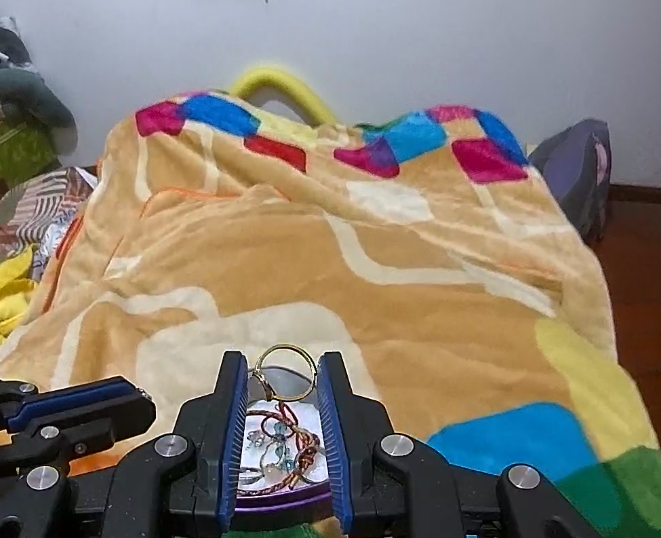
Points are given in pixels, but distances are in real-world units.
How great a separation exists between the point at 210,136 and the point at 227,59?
0.908 metres

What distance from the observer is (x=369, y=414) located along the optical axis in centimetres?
9.2

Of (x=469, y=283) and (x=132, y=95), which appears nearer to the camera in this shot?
(x=469, y=283)

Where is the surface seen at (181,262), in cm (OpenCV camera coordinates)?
(-13.7, -0.5, 36.8)

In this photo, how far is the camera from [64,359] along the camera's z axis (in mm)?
285

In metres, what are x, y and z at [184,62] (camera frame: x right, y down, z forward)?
(-0.520, -0.763, 1.341)

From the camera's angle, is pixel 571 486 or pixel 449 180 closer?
pixel 571 486

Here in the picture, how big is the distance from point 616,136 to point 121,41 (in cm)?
197.3

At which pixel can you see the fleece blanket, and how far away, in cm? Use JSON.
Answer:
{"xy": [356, 256], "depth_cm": 36.0}

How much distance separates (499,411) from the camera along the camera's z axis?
0.238 m

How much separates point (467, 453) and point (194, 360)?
202 mm

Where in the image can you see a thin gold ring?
[285,347]

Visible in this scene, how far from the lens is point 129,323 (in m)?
0.321

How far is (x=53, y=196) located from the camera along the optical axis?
3.086 feet

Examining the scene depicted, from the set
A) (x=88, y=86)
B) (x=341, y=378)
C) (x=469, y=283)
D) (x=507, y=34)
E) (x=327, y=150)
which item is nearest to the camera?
(x=341, y=378)

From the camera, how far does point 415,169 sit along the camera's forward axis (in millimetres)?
680

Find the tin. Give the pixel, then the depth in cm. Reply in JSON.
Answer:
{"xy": [276, 502], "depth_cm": 17.9}

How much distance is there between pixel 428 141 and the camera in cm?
68.6

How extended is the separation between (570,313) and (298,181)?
0.393m

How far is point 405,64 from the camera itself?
1.296 meters
